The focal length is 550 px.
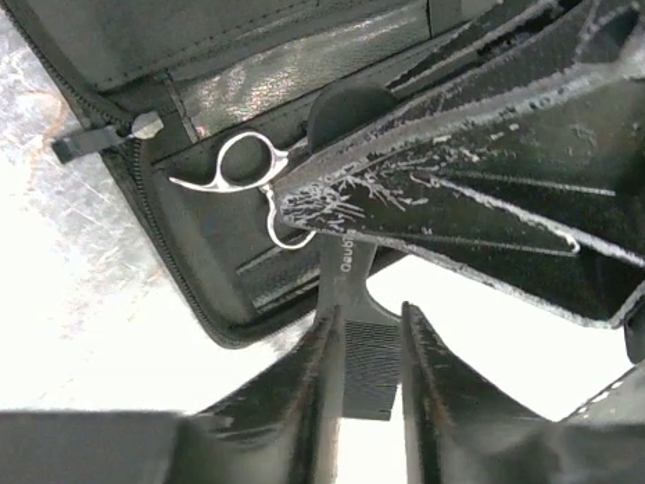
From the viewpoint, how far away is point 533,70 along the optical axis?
0.267 feet

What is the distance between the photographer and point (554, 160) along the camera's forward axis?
9.8cm

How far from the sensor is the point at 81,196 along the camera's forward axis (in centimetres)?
21.9

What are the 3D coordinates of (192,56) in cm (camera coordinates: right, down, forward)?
(-4.8, -6.9, 20.7)

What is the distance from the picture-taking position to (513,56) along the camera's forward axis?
0.09 metres

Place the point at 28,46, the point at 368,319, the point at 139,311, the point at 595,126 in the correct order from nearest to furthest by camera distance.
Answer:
the point at 595,126
the point at 368,319
the point at 28,46
the point at 139,311

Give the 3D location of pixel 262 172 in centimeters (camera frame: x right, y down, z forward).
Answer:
(-2.4, -2.9, 23.0)

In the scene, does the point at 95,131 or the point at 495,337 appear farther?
the point at 495,337

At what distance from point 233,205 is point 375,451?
6.86 inches

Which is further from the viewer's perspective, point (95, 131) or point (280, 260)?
point (280, 260)

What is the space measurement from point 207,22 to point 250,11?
1.7 cm

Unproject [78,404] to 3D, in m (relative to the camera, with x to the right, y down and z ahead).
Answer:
(-0.104, 0.070, 0.243)

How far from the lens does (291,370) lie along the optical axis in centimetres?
11.0

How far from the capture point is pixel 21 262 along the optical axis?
219 millimetres

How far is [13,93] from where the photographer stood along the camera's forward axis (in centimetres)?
20.1

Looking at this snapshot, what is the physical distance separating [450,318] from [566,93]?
24.1 cm

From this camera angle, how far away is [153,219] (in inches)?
8.59

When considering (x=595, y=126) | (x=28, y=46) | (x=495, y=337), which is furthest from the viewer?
(x=495, y=337)

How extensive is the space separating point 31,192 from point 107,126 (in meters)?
0.04

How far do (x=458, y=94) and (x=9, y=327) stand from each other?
0.672 feet

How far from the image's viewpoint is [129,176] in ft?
0.71

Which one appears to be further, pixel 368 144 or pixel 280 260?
pixel 280 260

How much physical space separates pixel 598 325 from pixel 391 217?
5.1cm
